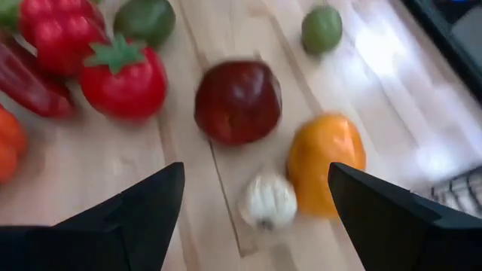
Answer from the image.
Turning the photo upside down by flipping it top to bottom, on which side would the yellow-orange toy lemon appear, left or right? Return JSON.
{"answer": "right"}
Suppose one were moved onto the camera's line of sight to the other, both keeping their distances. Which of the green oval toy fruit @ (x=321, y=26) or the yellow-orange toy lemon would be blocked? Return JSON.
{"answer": "the green oval toy fruit"}
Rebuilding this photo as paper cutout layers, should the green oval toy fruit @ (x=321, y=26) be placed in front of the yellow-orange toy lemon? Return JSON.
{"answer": "no"}
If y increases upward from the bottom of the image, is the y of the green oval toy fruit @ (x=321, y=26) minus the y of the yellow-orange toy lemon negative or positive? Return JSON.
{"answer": "positive"}
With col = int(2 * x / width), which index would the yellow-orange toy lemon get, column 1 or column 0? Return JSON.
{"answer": "column 1"}
